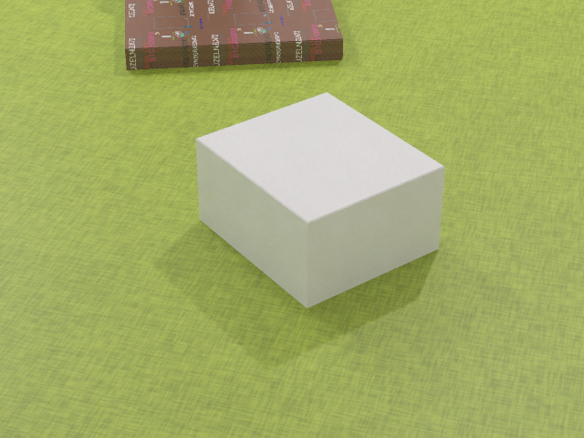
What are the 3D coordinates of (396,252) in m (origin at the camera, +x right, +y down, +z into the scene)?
(0.069, 0.022, 0.856)

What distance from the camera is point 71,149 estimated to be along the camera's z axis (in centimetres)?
99.3

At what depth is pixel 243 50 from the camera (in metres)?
1.10

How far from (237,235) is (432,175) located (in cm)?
13.7

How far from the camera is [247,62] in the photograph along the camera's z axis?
111.0 cm

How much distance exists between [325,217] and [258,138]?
10.3 centimetres

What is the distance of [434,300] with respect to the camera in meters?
0.84

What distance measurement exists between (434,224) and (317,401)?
0.565 feet

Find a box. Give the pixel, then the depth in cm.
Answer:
(319, 196), 81.5 cm

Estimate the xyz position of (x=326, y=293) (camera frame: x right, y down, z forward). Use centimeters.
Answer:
(2.2, 4.8, 83.2)

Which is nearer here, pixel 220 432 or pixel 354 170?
pixel 220 432

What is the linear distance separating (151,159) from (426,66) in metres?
0.27

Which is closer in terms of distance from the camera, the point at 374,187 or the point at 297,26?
the point at 374,187

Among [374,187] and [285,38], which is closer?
[374,187]

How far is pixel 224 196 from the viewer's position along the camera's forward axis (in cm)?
87.0

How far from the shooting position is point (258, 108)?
1047 millimetres

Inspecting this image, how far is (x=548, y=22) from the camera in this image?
1.18 meters

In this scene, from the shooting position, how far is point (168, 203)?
0.93m
